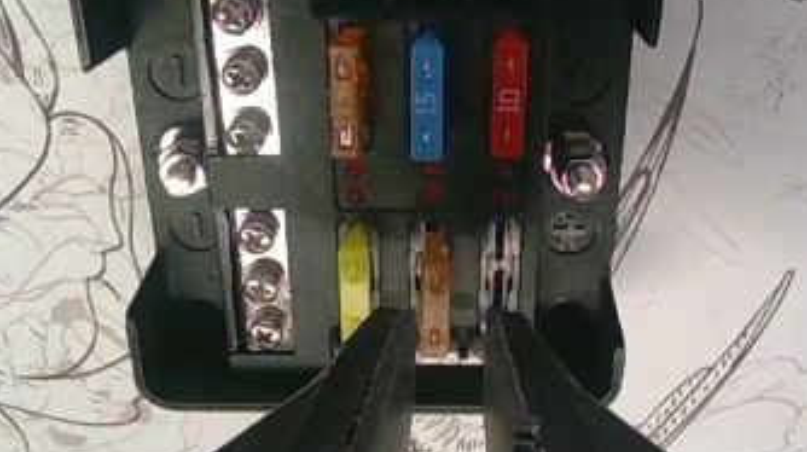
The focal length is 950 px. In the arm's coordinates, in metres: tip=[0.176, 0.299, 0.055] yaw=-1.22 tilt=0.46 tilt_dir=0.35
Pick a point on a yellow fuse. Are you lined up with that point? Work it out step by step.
Yellow fuse: pixel (353, 255)
Where the gripper would land: (430, 272)
Gap right in the image ≈ -0.012 m
Gap up in the image ≈ 0.004 m
Image right, in the arm's axes = (cos(yaw), sin(yaw)) = (cos(-1.22), sin(-1.22)) = (0.344, -0.939)
Image up, in the arm's axes = (-sin(yaw), cos(yaw)) = (0.939, 0.344)
Move = gap right * image right + gap up * image up = -0.012 * (0.344, -0.939) + 0.004 * (0.939, 0.344) = (0.000, 0.013) m
Goal = tip + move = (0.176, 0.299) + (0.000, 0.013) = (0.176, 0.312) m
Distance to move = sqrt(0.000^2 + 0.013^2) = 0.013 m
Lined up (within 0.02 m)? 0.013 < 0.02, so yes
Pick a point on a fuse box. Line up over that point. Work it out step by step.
Fuse box: pixel (382, 93)
Where the gripper would land: (430, 272)
Gap right in the image ≈ -0.007 m
Gap up in the image ≈ 0.033 m
Image right, in the arm's axes = (cos(yaw), sin(yaw)) = (cos(-1.22), sin(-1.22)) = (0.344, -0.939)
Image up, in the arm's axes = (-sin(yaw), cos(yaw)) = (0.939, 0.344)
Move = gap right * image right + gap up * image up = -0.007 * (0.344, -0.939) + 0.033 * (0.939, 0.344) = (0.029, 0.018) m
Goal = tip + move = (0.176, 0.299) + (0.029, 0.018) = (0.205, 0.317) m
Distance to move = sqrt(0.029^2 + 0.018^2) = 0.034 m
Lined up to begin with (within 0.02 m)? 0.034 >= 0.02, so no
